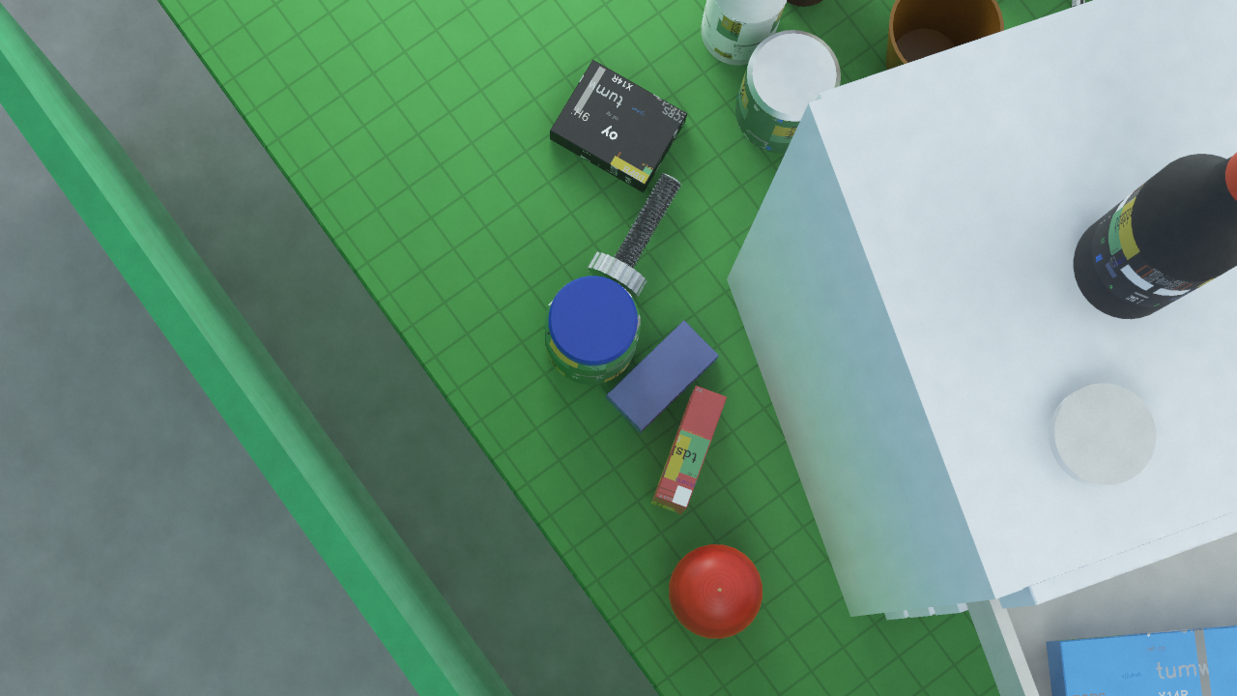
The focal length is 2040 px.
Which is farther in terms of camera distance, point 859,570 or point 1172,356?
point 859,570

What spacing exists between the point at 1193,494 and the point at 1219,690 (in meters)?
0.213

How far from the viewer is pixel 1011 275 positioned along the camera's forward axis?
1132 millimetres

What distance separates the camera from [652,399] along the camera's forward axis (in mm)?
1641

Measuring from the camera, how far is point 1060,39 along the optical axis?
1.153 metres

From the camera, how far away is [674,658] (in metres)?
1.634

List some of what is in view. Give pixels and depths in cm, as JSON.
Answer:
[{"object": "jar", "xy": [591, 330], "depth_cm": 156.3}, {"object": "cap", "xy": [1102, 435], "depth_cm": 110.6}]

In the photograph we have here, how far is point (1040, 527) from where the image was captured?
1111 mm

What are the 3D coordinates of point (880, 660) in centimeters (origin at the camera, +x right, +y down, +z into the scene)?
(21.1, 25.2, 163.9)

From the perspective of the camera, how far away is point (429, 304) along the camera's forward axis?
5.478 ft

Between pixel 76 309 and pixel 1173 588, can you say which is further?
pixel 76 309

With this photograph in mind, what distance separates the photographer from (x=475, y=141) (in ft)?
5.549

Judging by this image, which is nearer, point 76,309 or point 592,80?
point 592,80

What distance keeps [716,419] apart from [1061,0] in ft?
1.574

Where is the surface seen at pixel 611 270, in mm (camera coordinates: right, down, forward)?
(-6, -62, 1630)

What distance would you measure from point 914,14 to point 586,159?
29.7 cm

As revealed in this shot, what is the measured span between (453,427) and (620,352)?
2.551 ft

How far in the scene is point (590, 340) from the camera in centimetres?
156.1
